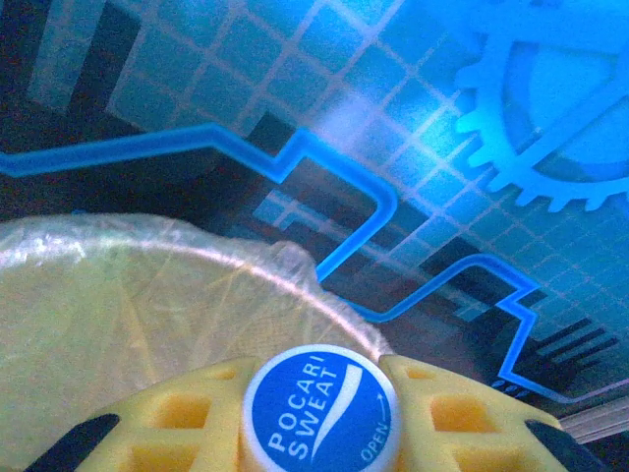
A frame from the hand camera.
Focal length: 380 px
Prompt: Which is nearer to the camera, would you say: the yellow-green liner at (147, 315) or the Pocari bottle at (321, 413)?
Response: the Pocari bottle

